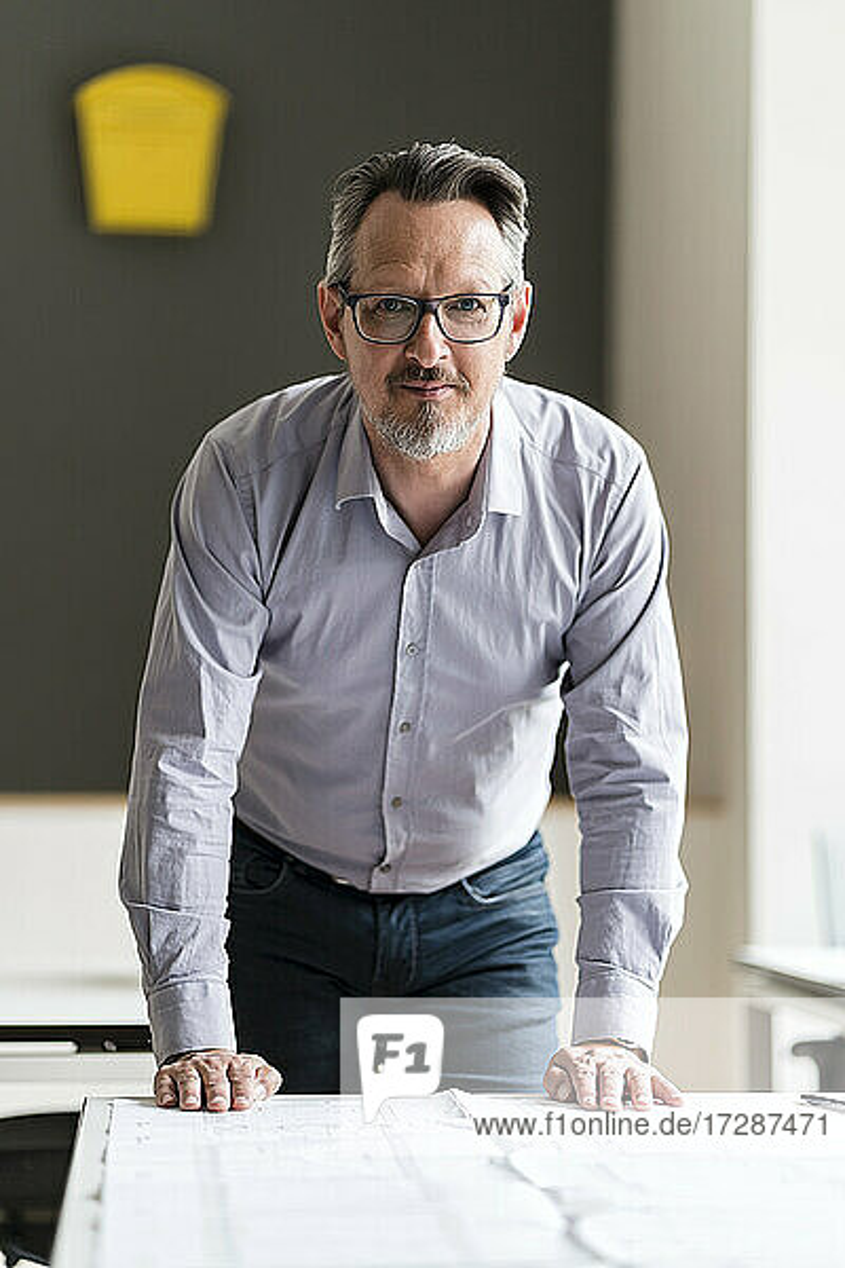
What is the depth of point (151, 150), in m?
4.328
